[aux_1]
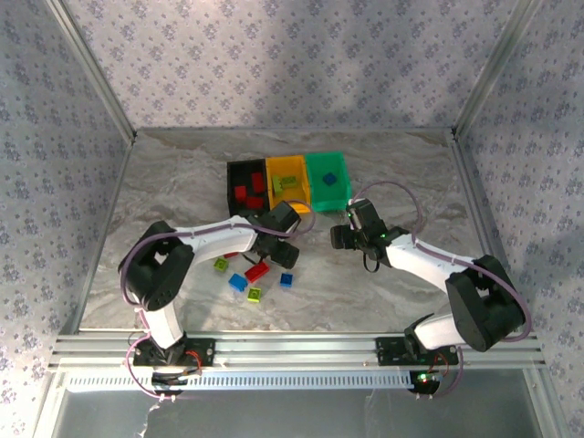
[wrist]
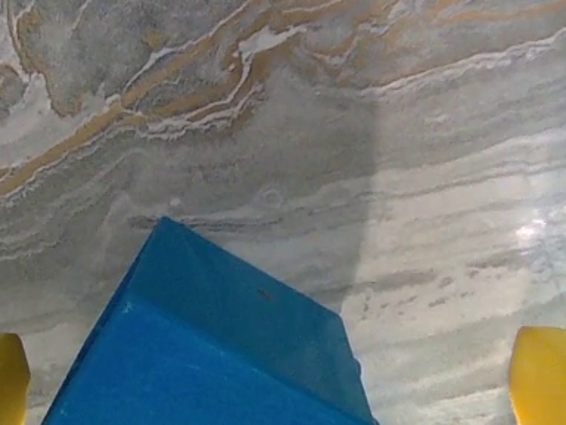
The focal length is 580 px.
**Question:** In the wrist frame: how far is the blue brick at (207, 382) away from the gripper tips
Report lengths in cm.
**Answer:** 2.0 cm

